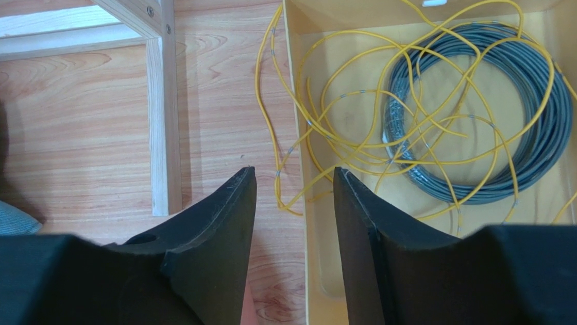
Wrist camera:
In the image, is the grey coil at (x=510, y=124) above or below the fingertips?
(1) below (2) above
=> (2)
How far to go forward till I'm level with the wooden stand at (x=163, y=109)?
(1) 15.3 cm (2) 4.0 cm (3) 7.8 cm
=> (3)
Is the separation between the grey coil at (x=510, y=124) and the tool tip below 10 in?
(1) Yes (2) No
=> (1)
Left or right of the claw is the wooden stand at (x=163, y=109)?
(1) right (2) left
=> (2)
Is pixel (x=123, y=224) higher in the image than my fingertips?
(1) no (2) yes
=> (1)
